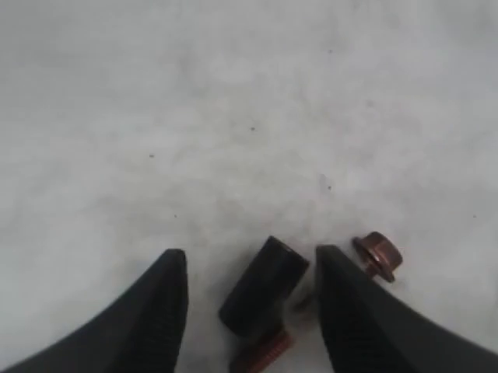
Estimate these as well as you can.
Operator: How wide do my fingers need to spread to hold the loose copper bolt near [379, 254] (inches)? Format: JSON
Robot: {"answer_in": 0.5}
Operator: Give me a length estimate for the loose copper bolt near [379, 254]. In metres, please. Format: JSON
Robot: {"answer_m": 0.019}
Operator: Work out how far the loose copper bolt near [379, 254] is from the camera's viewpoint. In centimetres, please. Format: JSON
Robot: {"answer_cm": 14.0}
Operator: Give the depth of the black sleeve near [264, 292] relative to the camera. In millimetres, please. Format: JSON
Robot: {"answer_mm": 133}
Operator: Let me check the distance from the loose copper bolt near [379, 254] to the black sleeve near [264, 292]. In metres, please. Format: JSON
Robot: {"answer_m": 0.044}
